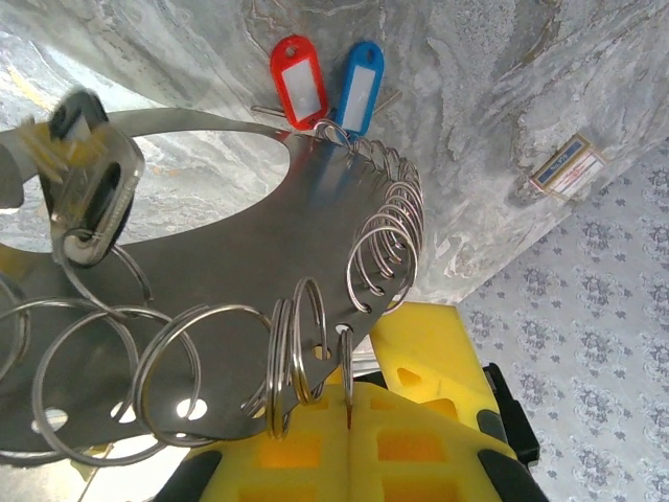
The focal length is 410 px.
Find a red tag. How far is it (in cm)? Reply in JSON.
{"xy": [294, 62], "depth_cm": 17.7}
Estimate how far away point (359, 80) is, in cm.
19.6
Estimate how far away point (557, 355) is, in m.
0.633
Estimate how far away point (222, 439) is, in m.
0.067
